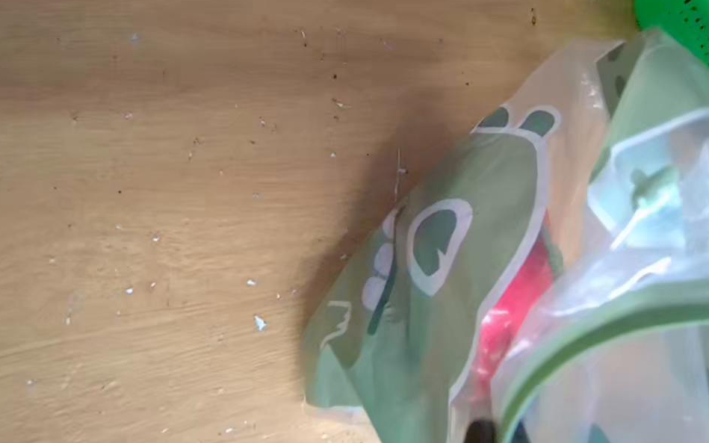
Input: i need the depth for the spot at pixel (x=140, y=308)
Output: 11.8 inches
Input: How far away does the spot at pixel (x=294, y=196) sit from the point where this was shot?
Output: 12.4 inches
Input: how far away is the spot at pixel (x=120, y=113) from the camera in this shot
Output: 12.0 inches
